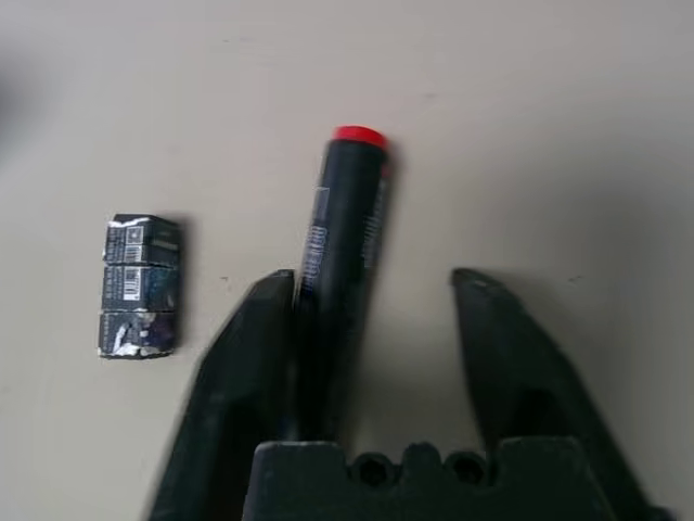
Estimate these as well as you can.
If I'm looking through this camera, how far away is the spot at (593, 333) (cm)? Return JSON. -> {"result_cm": 10.6}
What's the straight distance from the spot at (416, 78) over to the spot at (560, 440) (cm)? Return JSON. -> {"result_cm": 10.1}
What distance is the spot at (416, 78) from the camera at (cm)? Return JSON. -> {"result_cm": 12.4}
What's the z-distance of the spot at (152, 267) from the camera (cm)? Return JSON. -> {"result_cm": 12.5}
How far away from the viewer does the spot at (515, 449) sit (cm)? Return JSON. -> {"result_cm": 6.1}
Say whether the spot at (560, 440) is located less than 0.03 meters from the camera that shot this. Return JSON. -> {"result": false}
